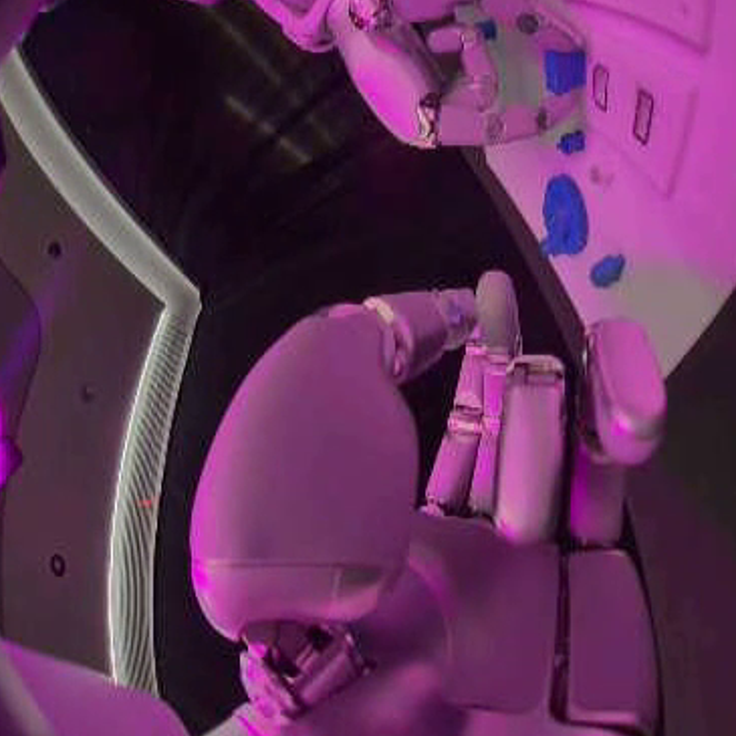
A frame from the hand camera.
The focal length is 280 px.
[request] What distance is the point at (170, 402) from the camera at? Answer in centimeters. Tell me briefly.
[reply] 127.4 centimeters.
[request] Along the viewing direction, how far away is the point at (591, 210)? Answer in centimeters. Tell me briefly.
[reply] About 14.8 centimeters.
[request] Pick the nearer of the point at (595, 297) and the point at (503, 101). Tell me briefly.
[reply] The point at (595, 297), it seems.
